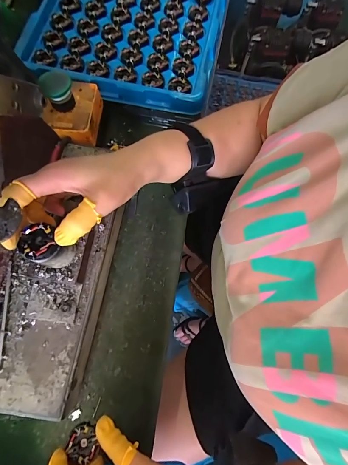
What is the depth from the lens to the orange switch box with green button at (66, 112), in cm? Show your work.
Edge pixels: (61, 70), (61, 138)
Physical span parallel to the image plane ≈ 8.6 cm
Span in pixels = 138 − 70 = 68 px
Focal length ≈ 270 px
Distance = focal length × physical span ÷ span in pixels = 270 × 8.6 ÷ 68 = 34.1 cm
